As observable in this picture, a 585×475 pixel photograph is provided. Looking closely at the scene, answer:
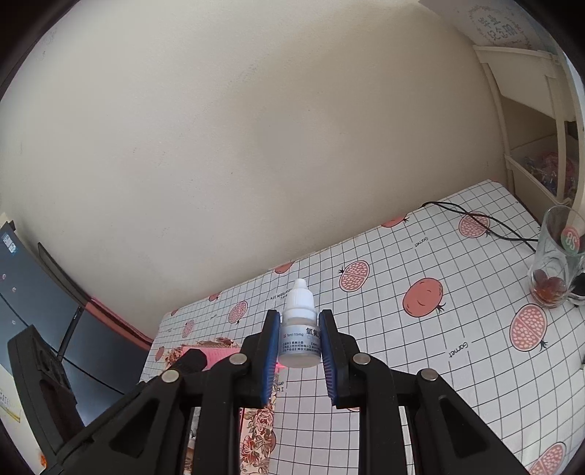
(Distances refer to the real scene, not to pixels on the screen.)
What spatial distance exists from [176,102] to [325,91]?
1.051 feet

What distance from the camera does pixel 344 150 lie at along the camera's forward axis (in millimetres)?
422

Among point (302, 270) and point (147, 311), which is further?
point (147, 311)

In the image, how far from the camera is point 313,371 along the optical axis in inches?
13.27

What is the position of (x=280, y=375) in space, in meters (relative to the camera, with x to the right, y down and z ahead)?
(-0.029, 0.213, 0.368)

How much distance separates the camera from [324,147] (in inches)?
16.63

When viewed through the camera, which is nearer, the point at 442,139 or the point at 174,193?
the point at 442,139

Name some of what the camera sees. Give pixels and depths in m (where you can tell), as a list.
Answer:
- black cable (478,217)
- dark monitor (60,272)
- small white dropper bottle (299,329): 0.114 m

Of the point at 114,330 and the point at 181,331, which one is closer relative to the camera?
the point at 181,331

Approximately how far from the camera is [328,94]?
341 millimetres

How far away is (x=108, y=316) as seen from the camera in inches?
47.44

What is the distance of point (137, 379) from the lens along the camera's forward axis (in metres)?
1.184

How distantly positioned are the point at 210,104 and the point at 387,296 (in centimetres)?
50.9

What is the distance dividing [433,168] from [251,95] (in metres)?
0.419

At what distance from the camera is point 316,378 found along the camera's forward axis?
1.071ft

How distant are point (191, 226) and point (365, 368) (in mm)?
646

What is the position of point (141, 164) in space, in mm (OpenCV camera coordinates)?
(-421, -254, 464)

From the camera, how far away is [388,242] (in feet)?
1.389
